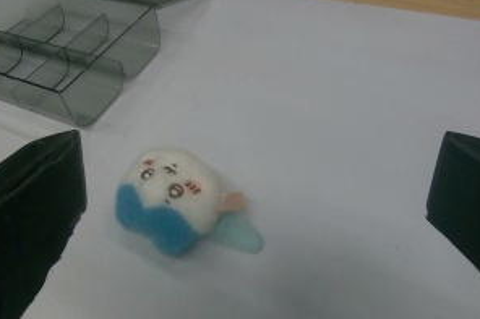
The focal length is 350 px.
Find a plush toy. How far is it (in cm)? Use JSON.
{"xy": [175, 206], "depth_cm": 18.9}
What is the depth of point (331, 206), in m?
0.218
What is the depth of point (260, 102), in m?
0.283
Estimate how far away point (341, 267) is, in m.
0.192
